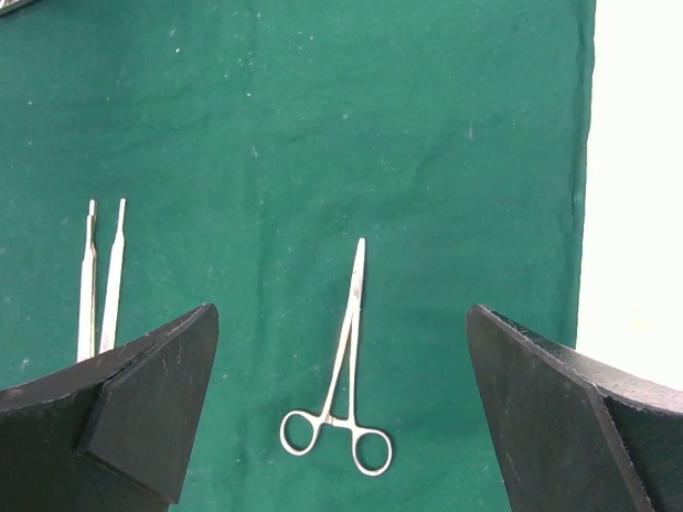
What's the camera's distance to pixel x=601, y=295 in centimeters? Number only. -> 22.4
How far is pixel x=669, y=113 away from pixel x=370, y=392 in centimeters? Number only. -> 21.5
How far back from pixel x=541, y=338 is pixel x=462, y=137 along the optical axis in centimeters? Number only. -> 12.8
How far into the scene is pixel x=309, y=460, counting from the camera in centimeters? Number only. -> 27.0
Find the distance between pixel x=267, y=196 and the camera. I need it in centimeters. Number only. -> 26.9
